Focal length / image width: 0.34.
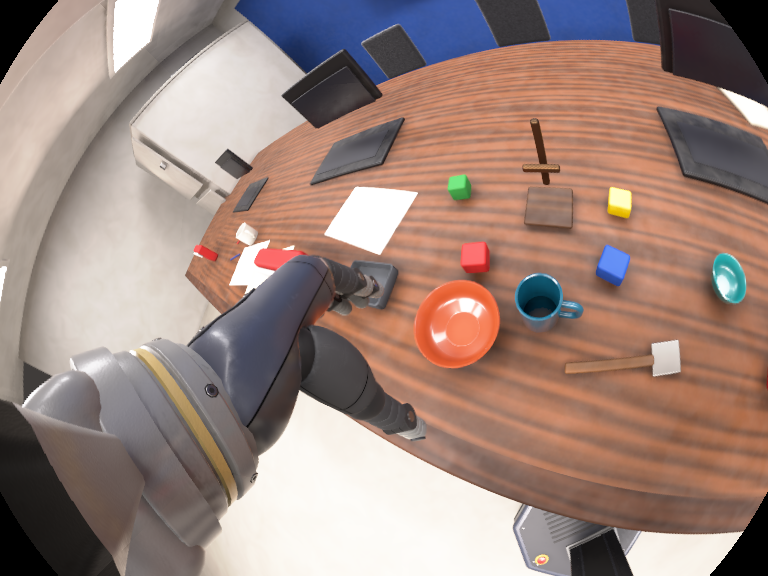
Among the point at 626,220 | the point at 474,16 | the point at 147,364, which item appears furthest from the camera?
the point at 474,16

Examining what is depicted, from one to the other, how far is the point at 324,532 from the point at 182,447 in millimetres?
1866

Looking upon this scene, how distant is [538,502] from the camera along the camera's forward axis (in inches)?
10.01

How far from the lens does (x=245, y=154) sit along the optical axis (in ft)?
7.788

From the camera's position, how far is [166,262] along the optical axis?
3025 mm

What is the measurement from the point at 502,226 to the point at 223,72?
337.0 cm

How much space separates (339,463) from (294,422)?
0.493m

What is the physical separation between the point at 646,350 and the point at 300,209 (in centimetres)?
117.7

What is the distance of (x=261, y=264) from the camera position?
0.683 meters

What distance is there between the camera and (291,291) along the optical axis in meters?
0.102

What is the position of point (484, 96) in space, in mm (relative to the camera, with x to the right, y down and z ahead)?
(348, -664, 691)

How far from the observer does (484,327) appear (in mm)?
423

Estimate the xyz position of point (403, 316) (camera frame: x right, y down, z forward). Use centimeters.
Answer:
(4.1, 5.9, 54.1)

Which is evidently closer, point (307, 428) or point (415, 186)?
point (415, 186)

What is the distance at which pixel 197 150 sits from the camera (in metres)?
1.950

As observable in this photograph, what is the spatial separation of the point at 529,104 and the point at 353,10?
354.9 centimetres

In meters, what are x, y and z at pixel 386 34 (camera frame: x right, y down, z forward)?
(0.021, -2.121, 1.460)

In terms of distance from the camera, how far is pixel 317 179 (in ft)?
3.390

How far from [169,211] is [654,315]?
471.3 cm

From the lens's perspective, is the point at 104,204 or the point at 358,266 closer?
the point at 358,266

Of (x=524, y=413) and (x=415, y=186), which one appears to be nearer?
(x=524, y=413)

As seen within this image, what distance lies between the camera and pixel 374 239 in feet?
2.238

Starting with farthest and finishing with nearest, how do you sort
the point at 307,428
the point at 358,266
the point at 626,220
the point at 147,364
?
1. the point at 307,428
2. the point at 358,266
3. the point at 626,220
4. the point at 147,364
